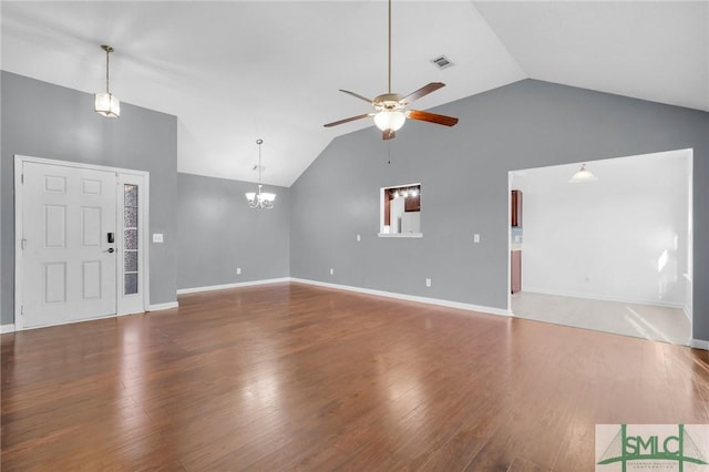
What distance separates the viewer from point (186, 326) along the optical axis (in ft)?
14.1

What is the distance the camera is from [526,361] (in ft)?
10.2

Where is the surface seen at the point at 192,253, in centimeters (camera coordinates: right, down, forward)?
(-359, 38, 688)

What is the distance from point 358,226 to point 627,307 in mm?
4998

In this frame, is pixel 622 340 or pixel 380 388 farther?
pixel 622 340

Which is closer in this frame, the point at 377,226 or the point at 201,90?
the point at 201,90

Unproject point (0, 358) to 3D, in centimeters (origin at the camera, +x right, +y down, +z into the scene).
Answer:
(-355, 123, 312)

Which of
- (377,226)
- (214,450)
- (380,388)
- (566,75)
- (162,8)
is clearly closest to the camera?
(214,450)

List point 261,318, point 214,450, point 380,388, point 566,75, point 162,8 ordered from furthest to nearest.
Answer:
1. point 261,318
2. point 566,75
3. point 162,8
4. point 380,388
5. point 214,450

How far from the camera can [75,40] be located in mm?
3502

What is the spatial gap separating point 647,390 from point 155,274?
6.27m

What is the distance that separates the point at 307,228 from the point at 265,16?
524 centimetres

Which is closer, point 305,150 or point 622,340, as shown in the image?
point 622,340

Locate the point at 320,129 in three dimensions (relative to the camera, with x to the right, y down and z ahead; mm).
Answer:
(-714, -2258, 6566)

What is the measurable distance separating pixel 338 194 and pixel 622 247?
5639mm

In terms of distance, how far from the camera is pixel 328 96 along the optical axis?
207 inches

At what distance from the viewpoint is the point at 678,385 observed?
2600 mm

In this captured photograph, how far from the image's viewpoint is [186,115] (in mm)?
5297

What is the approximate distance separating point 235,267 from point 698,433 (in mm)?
7576

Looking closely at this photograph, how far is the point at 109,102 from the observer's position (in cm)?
336

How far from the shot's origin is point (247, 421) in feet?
6.83

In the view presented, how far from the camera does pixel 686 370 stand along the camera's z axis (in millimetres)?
2877

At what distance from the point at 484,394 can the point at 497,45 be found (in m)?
3.98
